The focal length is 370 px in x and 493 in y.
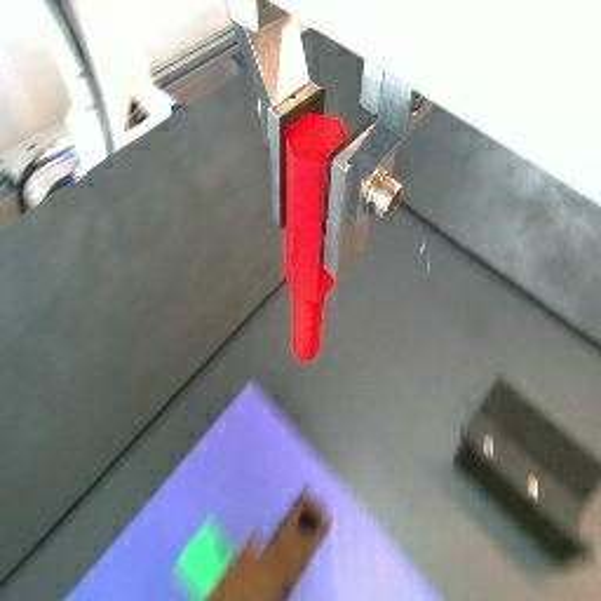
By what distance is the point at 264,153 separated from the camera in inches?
19.50

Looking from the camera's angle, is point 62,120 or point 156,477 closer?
point 156,477

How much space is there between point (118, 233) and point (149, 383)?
0.428 ft

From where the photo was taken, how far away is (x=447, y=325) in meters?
0.491

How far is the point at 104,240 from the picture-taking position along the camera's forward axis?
1.287ft

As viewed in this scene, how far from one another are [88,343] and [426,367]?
15.41 inches

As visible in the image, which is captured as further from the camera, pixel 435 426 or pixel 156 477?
pixel 435 426

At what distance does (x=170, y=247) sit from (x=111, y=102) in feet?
0.627

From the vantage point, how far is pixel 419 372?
0.458 meters

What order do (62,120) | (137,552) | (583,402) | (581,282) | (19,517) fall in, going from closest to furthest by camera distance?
(137,552), (19,517), (583,402), (581,282), (62,120)

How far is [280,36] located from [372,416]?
0.362 metres

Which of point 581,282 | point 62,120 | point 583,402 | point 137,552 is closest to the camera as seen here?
point 137,552

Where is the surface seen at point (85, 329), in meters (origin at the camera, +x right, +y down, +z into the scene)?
(-0.218, 0.021, 0.384)

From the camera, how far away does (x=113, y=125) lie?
502 millimetres

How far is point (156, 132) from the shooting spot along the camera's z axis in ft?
1.378

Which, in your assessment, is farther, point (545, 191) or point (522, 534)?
point (545, 191)

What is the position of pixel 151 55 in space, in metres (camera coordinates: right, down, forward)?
(-0.326, -0.427, 0.837)

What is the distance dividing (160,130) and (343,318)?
11.23 inches

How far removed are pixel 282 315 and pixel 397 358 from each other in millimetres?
155

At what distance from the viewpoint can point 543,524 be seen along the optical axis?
1.126 ft

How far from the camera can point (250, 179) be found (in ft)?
1.588

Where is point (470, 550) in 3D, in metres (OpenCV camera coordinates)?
(0.177, 0.185, 0.363)

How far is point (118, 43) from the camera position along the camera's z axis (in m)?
0.469
